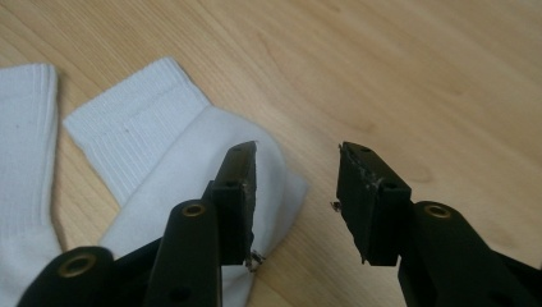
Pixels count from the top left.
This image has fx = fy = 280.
<question>how about the folded sock at (159,140), is it farther than 11 cm from the camera
Answer yes or no. If something is missing from the image, reply "can't see it".</question>
<answer>yes</answer>
<question>Guess how far the spot at pixel (433,83) is from the lens. Answer in a sentence.</question>
<answer>It's roughly 18.2 cm from the lens.</answer>
<question>How much is the distance from the spot at pixel (63,250) to the flat sock at (24,166)? Tell me briefly. If something is missing from the image, reply "can't see it".</question>
<answer>Looks like 5.0 cm.</answer>
